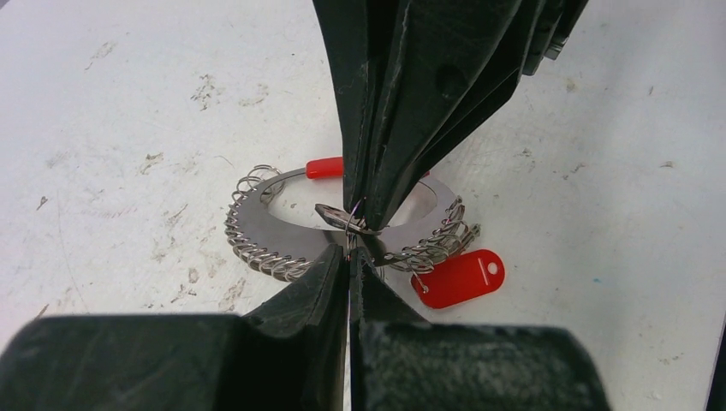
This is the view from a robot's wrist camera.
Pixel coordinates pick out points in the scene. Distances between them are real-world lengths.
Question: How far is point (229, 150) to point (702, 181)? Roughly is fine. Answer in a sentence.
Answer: The Euclidean distance from point (229, 150) to point (702, 181) measures 28 centimeters.

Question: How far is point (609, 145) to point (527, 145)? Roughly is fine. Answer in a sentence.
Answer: The Euclidean distance from point (609, 145) to point (527, 145) measures 4 centimeters.

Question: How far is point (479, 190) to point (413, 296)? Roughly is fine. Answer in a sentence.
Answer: The Euclidean distance from point (479, 190) to point (413, 296) measures 7 centimeters.

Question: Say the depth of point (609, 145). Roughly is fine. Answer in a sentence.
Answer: Relative to the camera, point (609, 145) sits at a depth of 21 centimeters.

